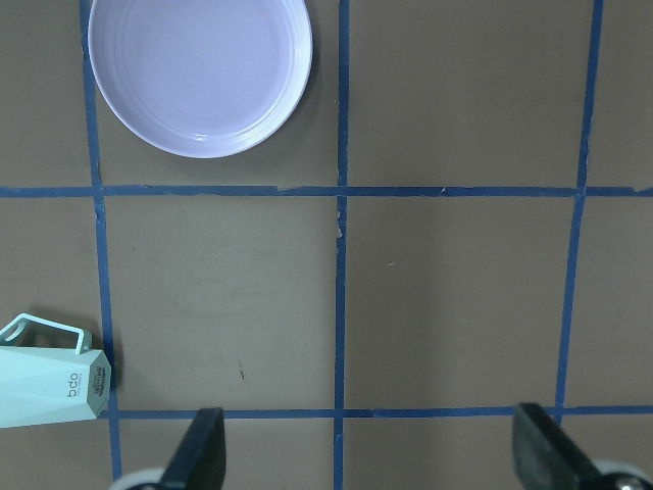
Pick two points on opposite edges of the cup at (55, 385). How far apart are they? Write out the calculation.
True size ≈ 10.3 cm
Edge pixels: (55, 323), (55, 422)
Size in the image = 422 - 323 = 99 px
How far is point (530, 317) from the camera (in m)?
0.50
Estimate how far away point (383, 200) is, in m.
0.48
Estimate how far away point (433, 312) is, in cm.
49.8
